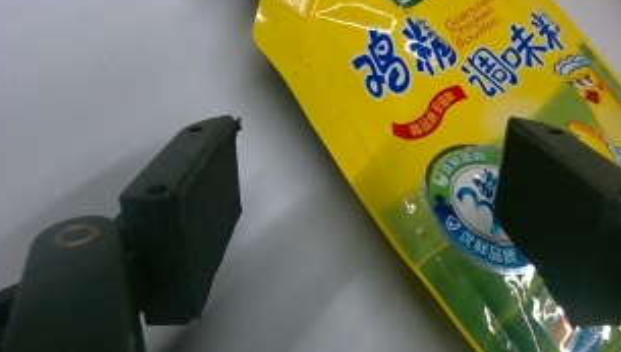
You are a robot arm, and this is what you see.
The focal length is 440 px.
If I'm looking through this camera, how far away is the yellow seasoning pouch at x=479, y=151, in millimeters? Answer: 135 millimetres
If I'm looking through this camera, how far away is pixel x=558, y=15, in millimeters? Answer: 177 millimetres
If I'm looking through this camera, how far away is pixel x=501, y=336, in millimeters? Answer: 109 millimetres
